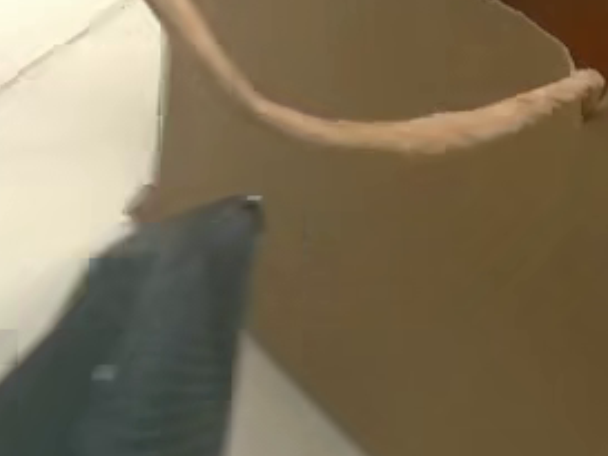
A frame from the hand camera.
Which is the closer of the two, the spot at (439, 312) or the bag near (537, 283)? The bag near (537, 283)
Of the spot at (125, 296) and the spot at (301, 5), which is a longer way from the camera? The spot at (301, 5)
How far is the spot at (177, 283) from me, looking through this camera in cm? 8 centimeters
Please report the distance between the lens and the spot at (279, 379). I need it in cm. 29 centimeters
